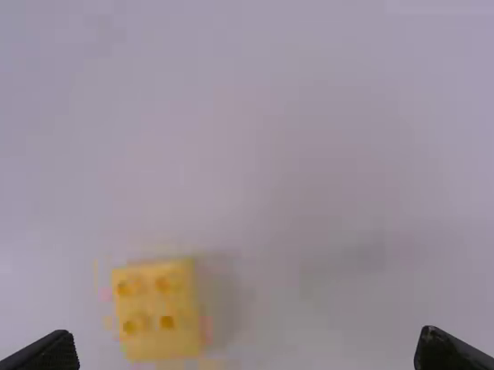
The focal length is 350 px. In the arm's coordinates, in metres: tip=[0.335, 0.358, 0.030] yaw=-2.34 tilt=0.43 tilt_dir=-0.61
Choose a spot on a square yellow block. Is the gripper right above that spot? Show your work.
Square yellow block: pixel (156, 310)
Spot straight below the gripper: (256, 293)
Gap right in the image: about -0.038 m
Gap up in the image: about -0.002 m
Image right, in the arm's axes = (cos(yaw), sin(yaw)) = (cos(-2.34), sin(-2.34)) = (-0.696, -0.718)
Image up, in the arm's axes = (-sin(yaw), cos(yaw)) = (0.718, -0.696)
Move = gap right * image right + gap up * image up = -0.038 * (-0.696, -0.718) + (-0.002) * (0.718, -0.696) = (0.025, 0.029) m
New position = tip + move = (0.335, 0.358) + (0.025, 0.029) = (0.360, 0.387) m
Distance to move = sqrt(0.025^2 + 0.029^2) = 0.038 m
Lined up (within 0.02 m)? 0.038 >= 0.02, so no
